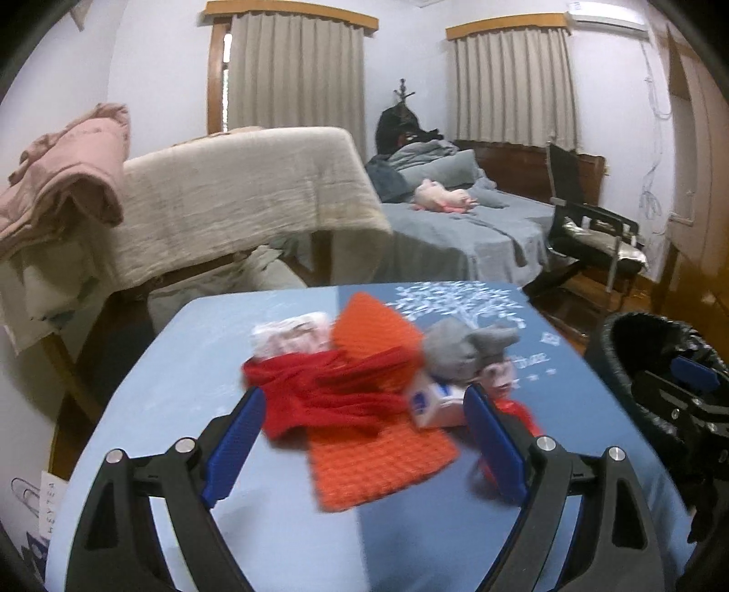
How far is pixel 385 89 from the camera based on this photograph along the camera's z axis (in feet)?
7.852

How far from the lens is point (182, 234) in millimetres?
489

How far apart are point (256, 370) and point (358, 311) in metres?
0.119

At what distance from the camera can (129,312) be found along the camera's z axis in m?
1.383

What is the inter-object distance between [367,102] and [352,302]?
3.071m

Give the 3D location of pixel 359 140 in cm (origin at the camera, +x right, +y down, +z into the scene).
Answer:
(-5.7, -178.8, 256.1)

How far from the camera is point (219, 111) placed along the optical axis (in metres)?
1.726

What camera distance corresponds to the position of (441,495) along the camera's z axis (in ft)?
0.518

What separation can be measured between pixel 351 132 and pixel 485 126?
1.429 metres

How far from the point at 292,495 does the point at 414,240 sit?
935mm

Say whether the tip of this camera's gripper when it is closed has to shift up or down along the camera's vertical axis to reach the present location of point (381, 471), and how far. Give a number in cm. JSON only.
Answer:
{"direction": "down", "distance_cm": 7.4}

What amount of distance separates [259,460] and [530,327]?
1.151ft

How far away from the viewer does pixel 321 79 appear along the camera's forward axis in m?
2.003

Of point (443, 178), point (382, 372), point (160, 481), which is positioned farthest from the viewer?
point (443, 178)

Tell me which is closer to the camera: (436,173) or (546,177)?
(436,173)

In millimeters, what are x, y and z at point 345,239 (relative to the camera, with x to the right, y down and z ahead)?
(-51, -184, 707)

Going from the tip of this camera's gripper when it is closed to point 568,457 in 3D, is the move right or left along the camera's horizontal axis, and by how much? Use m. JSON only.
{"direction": "right", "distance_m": 0.060}

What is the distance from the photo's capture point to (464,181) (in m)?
1.541

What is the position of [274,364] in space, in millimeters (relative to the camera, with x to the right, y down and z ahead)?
(-80, 48, 235)

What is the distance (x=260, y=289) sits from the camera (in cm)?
157.8

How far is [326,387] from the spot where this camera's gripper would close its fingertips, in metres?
0.088

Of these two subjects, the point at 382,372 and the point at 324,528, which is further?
the point at 382,372

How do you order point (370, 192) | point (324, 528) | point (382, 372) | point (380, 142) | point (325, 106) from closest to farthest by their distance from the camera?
point (324, 528) → point (382, 372) → point (370, 192) → point (325, 106) → point (380, 142)

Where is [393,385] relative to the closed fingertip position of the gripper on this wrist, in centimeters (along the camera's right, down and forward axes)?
(2.2, 2.2, 7.4)

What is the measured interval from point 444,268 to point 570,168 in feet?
3.613

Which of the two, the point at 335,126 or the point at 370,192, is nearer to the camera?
the point at 370,192

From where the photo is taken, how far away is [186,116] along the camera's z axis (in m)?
1.563
